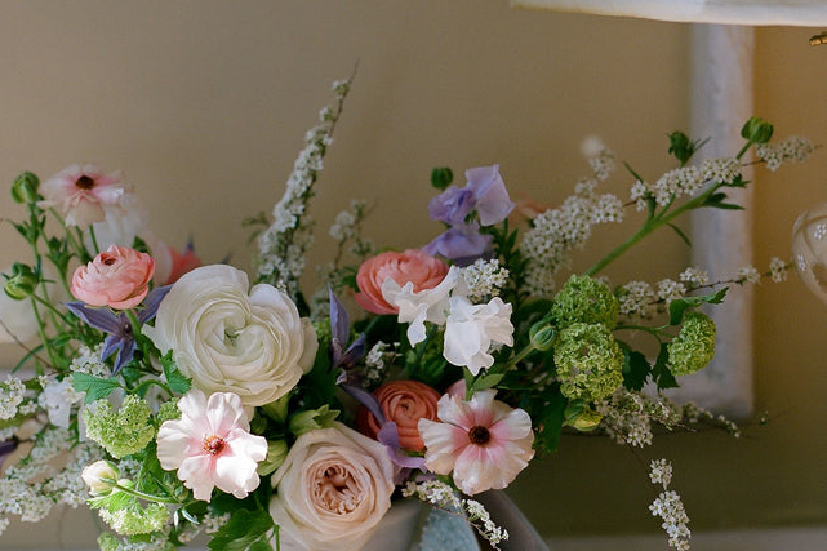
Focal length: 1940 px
The distance between the lens and the surface at (139, 159) is one hundred forty centimetres.
In camera coordinates, the floral arrangement has a depth of one hundred fourteen centimetres.
The range from the camera to the white ranunculus flower near (234, 334) is one hundred eight centimetres.
The peach rose near (333, 492) and the surface at (725, 392) differ in depth, and the closer of them is the peach rose near (333, 492).
The surface at (329, 199) lies at roughly one hundred forty centimetres from the camera.
The camera is separated from the surface at (751, 483) by one hundred forty-two centimetres.
